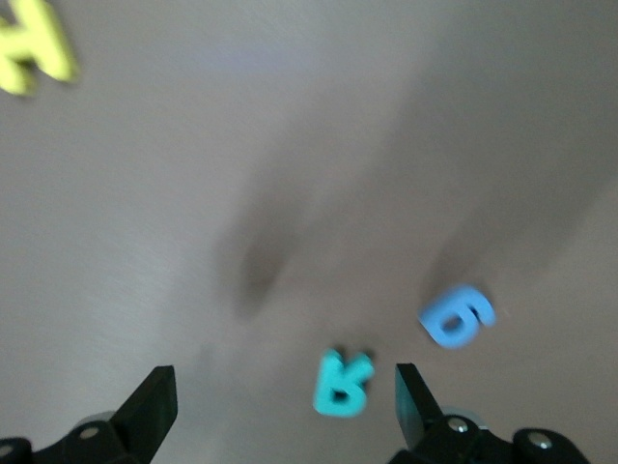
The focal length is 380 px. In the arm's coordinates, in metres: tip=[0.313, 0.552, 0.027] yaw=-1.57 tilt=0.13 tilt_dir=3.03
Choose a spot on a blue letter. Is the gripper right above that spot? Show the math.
Blue letter: pixel (340, 396)
Going straight down, the gripper lands at: (290, 334)
Offset right in the picture ≈ 0.026 m
Offset up in the picture ≈ -0.034 m
Picture right, in the arm's axes = (cos(yaw), sin(yaw)) = (cos(-1.57), sin(-1.57)) = (0.001, -1.000)
Picture up, in the arm's axes = (-sin(yaw), cos(yaw)) = (1.000, 0.001)
Move = offset right * picture right + offset up * picture up = 0.026 * (0.001, -1.000) + (-0.034) * (1.000, 0.001) = (-0.034, -0.026) m
New position = tip + move = (0.313, 0.552) + (-0.034, -0.026) = (0.279, 0.526) m
Length of the move = sqrt((-0.034)^2 + (-0.026)^2) = 0.043 m
Lined up (within 0.02 m)? 0.043 >= 0.02, so no
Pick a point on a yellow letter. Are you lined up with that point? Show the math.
Yellow letter: pixel (35, 39)
Going straight down, the gripper lands at: (290, 334)
Offset right in the picture ≈ -0.099 m
Offset up in the picture ≈ 0.139 m
Picture right, in the arm's axes = (cos(yaw), sin(yaw)) = (cos(-1.57), sin(-1.57)) = (0.001, -1.000)
Picture up, in the arm's axes = (-sin(yaw), cos(yaw)) = (1.000, 0.001)
Move = offset right * picture right + offset up * picture up = -0.099 * (0.001, -1.000) + 0.139 * (1.000, 0.001) = (0.139, 0.099) m
New position = tip + move = (0.313, 0.552) + (0.139, 0.099) = (0.452, 0.651) m
Length of the move = sqrt(0.139^2 + 0.099^2) = 0.171 m
Lined up (within 0.02 m)? 0.171 >= 0.02, so no
